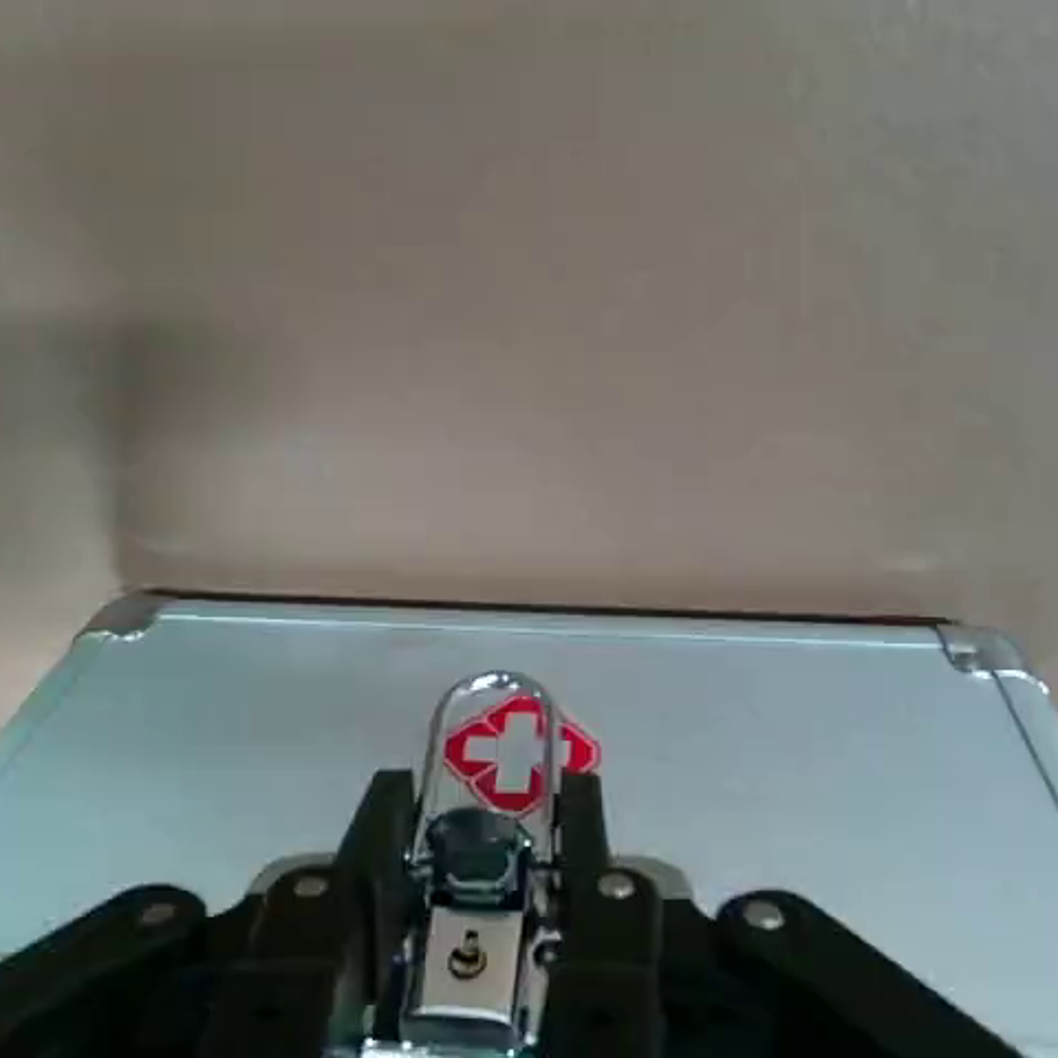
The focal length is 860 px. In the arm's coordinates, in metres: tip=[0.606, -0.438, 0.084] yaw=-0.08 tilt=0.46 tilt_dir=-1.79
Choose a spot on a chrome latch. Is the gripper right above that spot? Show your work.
Chrome latch: pixel (468, 909)
Where the gripper would land: (489, 818)
Gap right in the image ≈ -0.001 m
Gap up in the image ≈ 0.000 m
Image right, in the arm's axes = (cos(yaw), sin(yaw)) = (cos(-0.08), sin(-0.08)) = (0.997, -0.080)
Image up, in the arm's axes = (-sin(yaw), cos(yaw)) = (0.080, 0.997)
Move = gap right × image right + gap up × image up = -0.001 × (0.997, -0.080) + 0.000 × (0.080, 0.997) = (-0.001, 0.000) m
Goal = tip + move = (0.606, -0.438) + (-0.001, 0.000) = (0.605, -0.438) m
Length of the move = √((-0.001)² + 0.000²) = 0.001 m
Lined up (within 0.02 m)? 0.001 < 0.02, so yes
